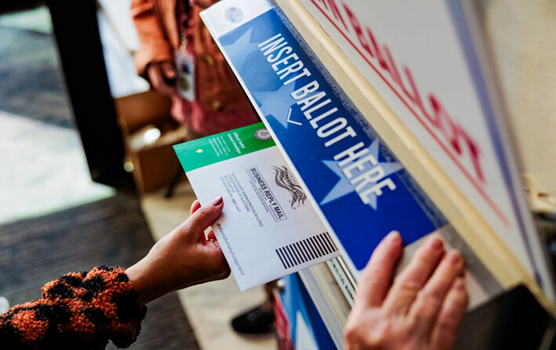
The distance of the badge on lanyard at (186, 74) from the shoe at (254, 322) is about 2.0ft.
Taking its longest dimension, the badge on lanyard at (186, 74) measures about 0.4ft.
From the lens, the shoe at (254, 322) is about 6.7ft away.
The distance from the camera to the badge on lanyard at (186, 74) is 6.3ft.
